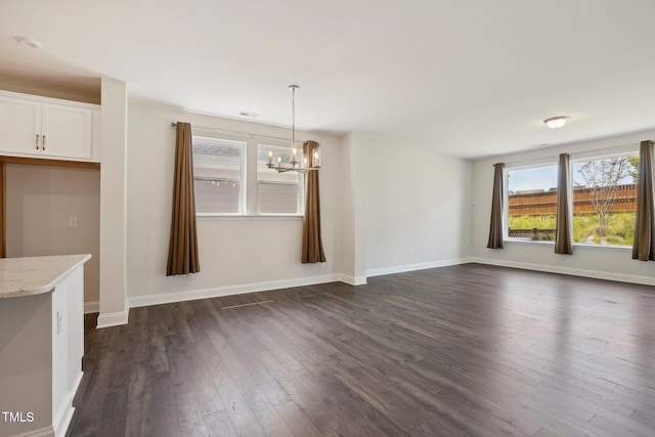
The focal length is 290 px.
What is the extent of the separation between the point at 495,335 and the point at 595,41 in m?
2.98

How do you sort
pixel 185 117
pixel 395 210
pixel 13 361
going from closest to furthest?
pixel 13 361 → pixel 185 117 → pixel 395 210

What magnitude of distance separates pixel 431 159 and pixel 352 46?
529 cm

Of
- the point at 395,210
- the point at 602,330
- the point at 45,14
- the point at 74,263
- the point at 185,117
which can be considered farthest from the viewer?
the point at 395,210

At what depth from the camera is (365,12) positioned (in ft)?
7.54

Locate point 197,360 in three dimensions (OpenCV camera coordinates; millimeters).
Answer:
(-1166, 1271, 2623)

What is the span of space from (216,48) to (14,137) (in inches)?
94.9

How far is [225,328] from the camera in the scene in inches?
134

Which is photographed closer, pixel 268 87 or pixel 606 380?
pixel 606 380

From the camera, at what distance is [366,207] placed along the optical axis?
20.7 feet

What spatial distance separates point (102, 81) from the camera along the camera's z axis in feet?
11.2

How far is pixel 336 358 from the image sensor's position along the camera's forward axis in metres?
2.67

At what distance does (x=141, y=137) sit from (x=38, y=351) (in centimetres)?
350

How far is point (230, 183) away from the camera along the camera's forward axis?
16.3 ft

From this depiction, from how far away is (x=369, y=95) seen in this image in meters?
3.91

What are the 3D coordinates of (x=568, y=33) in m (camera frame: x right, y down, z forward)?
(2.08, -1.60, 2.54)

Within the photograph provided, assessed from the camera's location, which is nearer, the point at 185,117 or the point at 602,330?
the point at 602,330

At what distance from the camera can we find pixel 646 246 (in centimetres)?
547

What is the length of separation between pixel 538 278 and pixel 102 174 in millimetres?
7738

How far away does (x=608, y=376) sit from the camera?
2.36m

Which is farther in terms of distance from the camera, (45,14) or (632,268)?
(632,268)

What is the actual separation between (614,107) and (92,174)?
24.5 ft

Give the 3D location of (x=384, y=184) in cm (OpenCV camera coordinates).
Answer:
(128, -76, 662)
